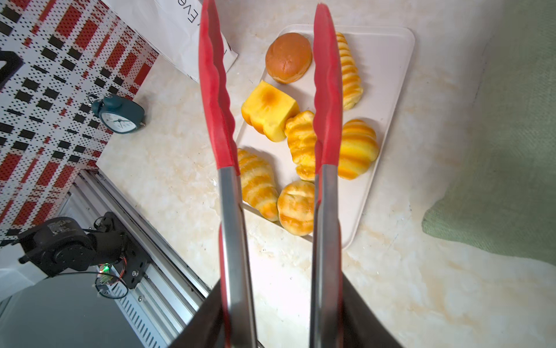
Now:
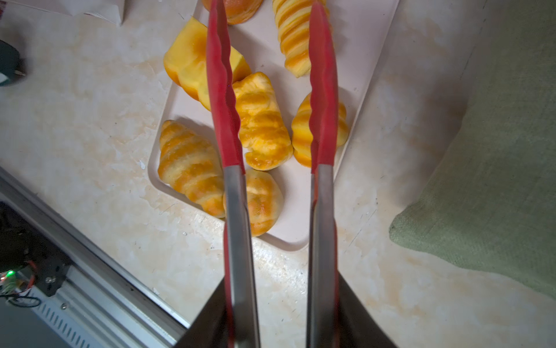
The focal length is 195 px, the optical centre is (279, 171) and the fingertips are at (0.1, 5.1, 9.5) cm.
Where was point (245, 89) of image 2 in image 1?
[297, 122]
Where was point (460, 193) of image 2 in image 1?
[475, 182]
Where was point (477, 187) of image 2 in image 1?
[488, 174]
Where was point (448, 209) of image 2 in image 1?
[469, 196]
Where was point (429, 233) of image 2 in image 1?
[455, 219]
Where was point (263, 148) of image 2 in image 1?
[310, 162]
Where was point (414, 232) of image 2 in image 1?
[443, 220]
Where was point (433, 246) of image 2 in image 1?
[463, 232]
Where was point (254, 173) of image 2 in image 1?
[303, 182]
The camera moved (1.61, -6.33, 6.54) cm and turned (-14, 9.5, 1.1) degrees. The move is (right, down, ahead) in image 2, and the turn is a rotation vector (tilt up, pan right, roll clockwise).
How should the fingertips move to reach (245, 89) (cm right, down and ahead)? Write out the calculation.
Match in image 1: (297, 122)
Lens distortion: small
Corrected for the turn = (297, 122) rotated by (14, -9.5, -1.1) degrees = (263, 67)
Shift in y = 67 - 89 = -22 px
Pixels from centre = 67 - 171 = -104 px
Depth = (focal length · move down - pixels from centre · move ahead) / shift = (195 · (-6.33) - (-104) · 6.54) / (-22) = (-1234.35 - (-680.16)) / (-22) = -554.19 / (-22) = 25.2 cm
Right of the camera ≈ -4.4 cm
Down from the camera ≈ -9.8 cm
Offset = (right, down, depth) - fingertips = (-4.4, -9.8, 25.2) - (0.1, 5.1, 9.5) = (-4.5, -14.9, 15.7) cm
Between the fingers? no
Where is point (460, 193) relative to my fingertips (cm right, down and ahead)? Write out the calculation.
Match in image 1: (475, 182)
Lens distortion: small
Corrected for the turn = (475, 182) rotated by (14, -9.5, -1.1) degrees = (421, 132)
Shift in y = 132 - 193 = -61 px
Pixels from centre = 132 - 171 = -39 px
Depth = (focal length · move down - pixels from centre · move ahead) / shift = (195 · (-6.33) - (-39) · 6.54) / (-61) = (-1234.35 - (-255.06)) / (-61) = -979.29 / (-61) = 16.1 cm
Right of the camera = (x - centre x) · depth / focal length = (460 - 279) · 16.1 / 195 = 14.9 cm
Down from the camera = (y - centre y) · depth / focal length = (193 - 171) · 16.1 / 195 = 1.8 cm
Offset = (right, down, depth) - fingertips = (14.9, 1.8, 16.1) - (0.1, 5.1, 9.5) = (14.8, -3.3, 6.6) cm
Between the fingers? no
